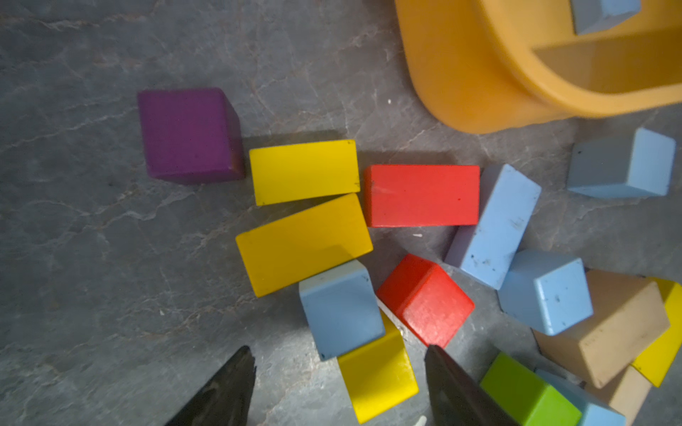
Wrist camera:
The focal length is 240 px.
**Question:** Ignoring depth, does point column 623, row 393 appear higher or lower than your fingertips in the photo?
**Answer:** lower

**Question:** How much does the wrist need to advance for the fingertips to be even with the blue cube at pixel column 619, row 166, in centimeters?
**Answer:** 6.6 cm

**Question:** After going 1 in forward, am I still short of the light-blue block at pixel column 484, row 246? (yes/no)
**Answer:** yes

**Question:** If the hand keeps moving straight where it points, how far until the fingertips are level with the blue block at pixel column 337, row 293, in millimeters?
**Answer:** 12 mm

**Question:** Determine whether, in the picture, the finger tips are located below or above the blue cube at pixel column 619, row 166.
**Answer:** below

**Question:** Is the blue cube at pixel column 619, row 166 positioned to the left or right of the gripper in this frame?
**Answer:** right

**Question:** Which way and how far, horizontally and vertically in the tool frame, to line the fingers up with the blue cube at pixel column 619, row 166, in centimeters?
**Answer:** 15.4 cm right, 5.1 cm up

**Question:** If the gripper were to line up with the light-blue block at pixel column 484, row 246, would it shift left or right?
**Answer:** right

